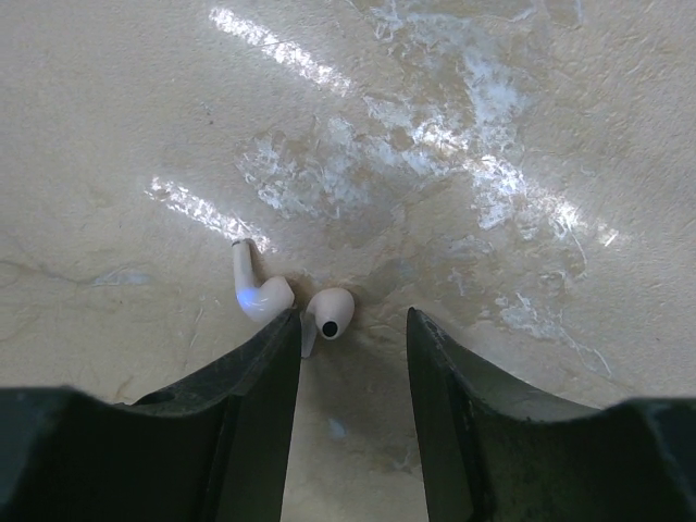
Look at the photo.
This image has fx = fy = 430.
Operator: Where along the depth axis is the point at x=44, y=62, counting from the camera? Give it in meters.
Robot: About 0.154 m
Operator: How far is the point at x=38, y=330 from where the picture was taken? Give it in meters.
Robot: About 0.173 m
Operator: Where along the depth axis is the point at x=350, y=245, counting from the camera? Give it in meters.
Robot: About 0.151 m
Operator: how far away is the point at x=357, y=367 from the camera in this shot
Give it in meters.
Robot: About 0.159 m
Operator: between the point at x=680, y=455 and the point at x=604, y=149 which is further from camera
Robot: The point at x=604, y=149
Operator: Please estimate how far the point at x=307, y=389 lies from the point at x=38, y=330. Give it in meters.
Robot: About 0.114 m
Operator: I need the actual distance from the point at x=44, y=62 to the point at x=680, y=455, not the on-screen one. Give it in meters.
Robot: About 0.204 m
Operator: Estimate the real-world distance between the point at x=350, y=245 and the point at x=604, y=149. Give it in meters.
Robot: About 0.088 m
